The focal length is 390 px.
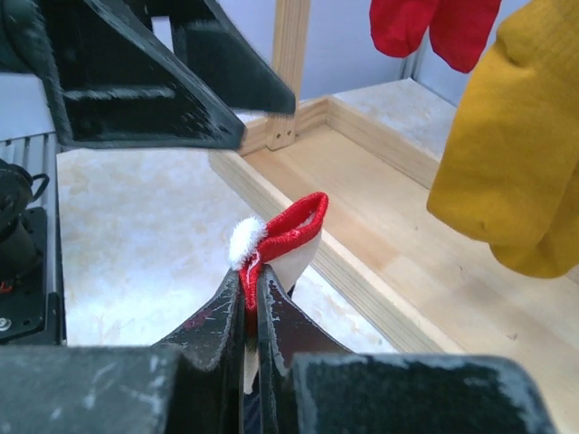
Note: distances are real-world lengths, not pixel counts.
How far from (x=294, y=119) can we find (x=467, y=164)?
1.202 feet

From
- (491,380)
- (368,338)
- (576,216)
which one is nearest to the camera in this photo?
(491,380)

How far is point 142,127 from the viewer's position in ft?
0.546

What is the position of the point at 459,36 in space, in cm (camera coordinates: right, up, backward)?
(19.9, 21.2, -47.2)

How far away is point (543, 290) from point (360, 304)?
0.208 m

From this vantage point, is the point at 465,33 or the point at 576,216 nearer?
the point at 576,216

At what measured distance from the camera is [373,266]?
0.459 metres

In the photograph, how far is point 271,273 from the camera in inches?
5.23

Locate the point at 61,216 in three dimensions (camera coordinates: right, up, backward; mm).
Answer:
(-307, 1, -507)

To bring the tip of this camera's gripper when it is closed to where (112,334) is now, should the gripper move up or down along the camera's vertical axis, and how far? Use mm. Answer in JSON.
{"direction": "down", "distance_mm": 99}

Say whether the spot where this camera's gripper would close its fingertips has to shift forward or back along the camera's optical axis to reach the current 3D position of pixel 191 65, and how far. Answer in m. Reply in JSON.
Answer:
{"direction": "forward", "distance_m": 0.078}

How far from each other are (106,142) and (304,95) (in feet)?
2.275

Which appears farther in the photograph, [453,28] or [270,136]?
[270,136]

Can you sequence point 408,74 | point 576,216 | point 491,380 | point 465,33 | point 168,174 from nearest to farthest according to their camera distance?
point 491,380 < point 576,216 < point 465,33 < point 168,174 < point 408,74

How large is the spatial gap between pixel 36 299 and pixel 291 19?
0.448 meters

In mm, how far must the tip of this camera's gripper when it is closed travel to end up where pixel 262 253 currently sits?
16

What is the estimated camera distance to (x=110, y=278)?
43.8 cm

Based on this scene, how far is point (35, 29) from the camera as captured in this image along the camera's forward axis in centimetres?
14.7

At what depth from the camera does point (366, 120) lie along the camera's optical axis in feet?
2.016

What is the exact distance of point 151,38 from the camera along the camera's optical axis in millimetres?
152

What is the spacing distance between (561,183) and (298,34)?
0.376 m

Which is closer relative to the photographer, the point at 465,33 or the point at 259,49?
the point at 465,33

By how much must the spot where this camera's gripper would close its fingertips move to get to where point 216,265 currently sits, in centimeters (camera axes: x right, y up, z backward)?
(-7.3, -3.6, -31.1)

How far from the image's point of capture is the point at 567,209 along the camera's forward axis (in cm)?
27.8

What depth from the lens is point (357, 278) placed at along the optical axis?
1.299 feet

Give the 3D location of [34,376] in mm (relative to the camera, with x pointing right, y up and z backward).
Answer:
(-21, -13, -30)

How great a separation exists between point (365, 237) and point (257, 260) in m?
0.378
